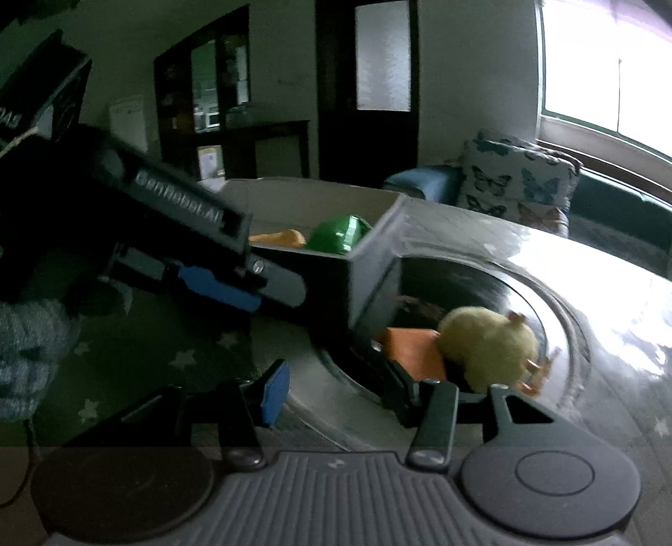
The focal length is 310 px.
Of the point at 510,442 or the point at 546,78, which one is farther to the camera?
the point at 546,78

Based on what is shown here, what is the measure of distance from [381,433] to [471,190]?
5.049 ft

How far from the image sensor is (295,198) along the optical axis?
0.421 metres

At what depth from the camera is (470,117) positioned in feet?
5.185

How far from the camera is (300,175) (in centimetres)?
265.1

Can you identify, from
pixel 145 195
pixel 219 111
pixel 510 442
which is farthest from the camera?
pixel 219 111

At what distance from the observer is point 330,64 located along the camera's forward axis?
2017 millimetres

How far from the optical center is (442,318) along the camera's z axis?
0.913 feet

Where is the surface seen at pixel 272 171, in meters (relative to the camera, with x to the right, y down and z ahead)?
(-0.581, -1.133, 2.791)

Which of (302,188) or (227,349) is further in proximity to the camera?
(302,188)

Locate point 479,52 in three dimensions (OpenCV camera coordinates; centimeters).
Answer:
(87.6, -143.1, 132.2)

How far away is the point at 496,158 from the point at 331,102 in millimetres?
1483

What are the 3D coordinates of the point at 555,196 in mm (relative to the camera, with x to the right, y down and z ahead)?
(1071, -452, 1186)

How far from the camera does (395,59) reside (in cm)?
192.4

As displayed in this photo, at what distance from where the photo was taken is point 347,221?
0.256 m

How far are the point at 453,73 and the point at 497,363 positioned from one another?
201.3 cm

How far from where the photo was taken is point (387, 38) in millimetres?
1842

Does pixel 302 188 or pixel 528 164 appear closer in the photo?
pixel 302 188

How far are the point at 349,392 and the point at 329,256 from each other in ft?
0.317

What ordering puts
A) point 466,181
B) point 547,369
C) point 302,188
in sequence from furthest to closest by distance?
point 466,181 → point 302,188 → point 547,369

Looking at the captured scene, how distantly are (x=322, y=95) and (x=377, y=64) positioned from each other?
531 millimetres

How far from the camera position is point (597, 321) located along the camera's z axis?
0.824 ft

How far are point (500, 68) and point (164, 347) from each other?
206.6 cm
